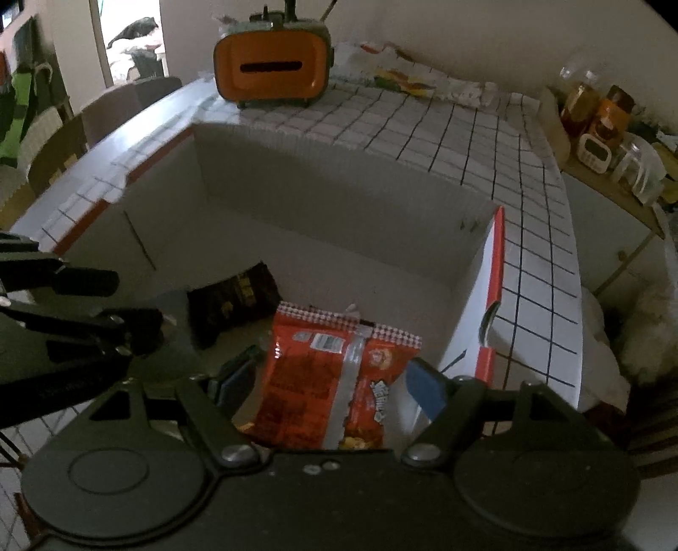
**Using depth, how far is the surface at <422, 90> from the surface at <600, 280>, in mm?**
598 mm

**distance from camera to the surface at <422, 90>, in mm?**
524 mm

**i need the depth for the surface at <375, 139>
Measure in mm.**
425 mm

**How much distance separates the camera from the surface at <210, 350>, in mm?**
228 mm

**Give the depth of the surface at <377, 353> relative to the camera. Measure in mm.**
187 mm

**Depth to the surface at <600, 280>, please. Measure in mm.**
556 mm

